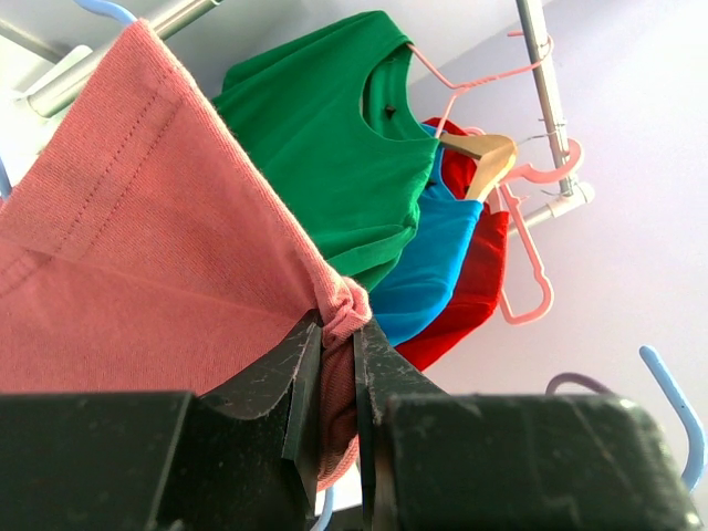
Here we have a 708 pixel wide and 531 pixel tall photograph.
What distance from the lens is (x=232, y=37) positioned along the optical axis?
2.075ft

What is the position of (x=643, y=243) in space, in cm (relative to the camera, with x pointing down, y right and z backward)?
(-4.4, 45.3, -67.9)

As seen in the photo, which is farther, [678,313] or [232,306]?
[678,313]

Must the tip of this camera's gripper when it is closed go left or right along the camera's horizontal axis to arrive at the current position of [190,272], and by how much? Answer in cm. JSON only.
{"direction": "left", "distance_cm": 5.1}

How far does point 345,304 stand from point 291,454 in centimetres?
5.9

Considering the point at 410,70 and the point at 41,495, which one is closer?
the point at 41,495

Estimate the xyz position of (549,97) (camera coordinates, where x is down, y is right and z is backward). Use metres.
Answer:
(-0.197, 0.217, -0.486)

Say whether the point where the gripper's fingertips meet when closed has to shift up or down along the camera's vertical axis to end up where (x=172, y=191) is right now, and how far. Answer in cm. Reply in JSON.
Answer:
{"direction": "up", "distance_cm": 4.2}

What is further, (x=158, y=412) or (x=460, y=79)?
(x=460, y=79)

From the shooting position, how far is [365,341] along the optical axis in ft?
0.362

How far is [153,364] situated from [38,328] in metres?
0.050

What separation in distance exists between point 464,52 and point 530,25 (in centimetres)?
46.3

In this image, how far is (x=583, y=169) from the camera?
73.0 centimetres

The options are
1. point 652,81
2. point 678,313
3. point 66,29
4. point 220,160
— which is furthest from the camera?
point 652,81

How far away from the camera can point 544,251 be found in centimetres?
74.4

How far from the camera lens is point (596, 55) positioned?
74.2 cm

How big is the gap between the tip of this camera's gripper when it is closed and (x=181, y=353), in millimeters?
58

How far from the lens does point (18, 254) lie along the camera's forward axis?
0.155 meters

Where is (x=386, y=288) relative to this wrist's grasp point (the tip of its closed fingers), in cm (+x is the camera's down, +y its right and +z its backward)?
(0.2, 3.8, -32.0)

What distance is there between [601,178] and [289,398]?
0.786 metres

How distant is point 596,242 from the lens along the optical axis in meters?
0.709

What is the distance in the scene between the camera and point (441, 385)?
2.615 ft

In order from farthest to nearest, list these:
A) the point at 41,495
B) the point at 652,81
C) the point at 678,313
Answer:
1. the point at 652,81
2. the point at 678,313
3. the point at 41,495

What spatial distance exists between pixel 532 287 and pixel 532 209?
0.134m

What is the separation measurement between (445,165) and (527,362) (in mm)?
365

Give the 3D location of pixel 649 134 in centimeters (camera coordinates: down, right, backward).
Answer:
(-22.3, 47.5, -69.4)

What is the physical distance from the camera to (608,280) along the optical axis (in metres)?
0.694
